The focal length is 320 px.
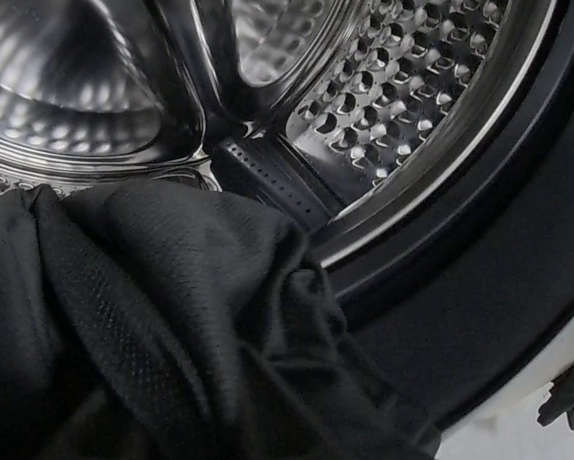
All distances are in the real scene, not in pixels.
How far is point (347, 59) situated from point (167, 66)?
17.9 centimetres

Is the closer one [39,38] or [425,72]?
[39,38]

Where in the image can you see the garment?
(113, 313)

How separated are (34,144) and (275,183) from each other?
23.2 cm

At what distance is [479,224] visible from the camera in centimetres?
13.7

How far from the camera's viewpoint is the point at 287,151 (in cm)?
31.5

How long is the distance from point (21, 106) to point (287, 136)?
10.45 inches

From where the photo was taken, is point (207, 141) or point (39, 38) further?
point (207, 141)

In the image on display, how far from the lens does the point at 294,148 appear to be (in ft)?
1.047

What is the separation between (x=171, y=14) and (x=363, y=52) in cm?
18.7

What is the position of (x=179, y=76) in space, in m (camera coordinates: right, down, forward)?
(-0.090, -0.136, 0.251)

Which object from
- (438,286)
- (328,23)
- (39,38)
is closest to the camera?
(438,286)

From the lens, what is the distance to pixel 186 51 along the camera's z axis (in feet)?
0.774

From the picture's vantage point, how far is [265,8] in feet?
0.877

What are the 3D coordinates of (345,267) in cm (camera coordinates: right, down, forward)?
(2.6, 1.6, 14.4)

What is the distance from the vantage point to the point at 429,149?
159 mm

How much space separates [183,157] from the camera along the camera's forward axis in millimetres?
319

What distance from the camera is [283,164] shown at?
11.45 inches
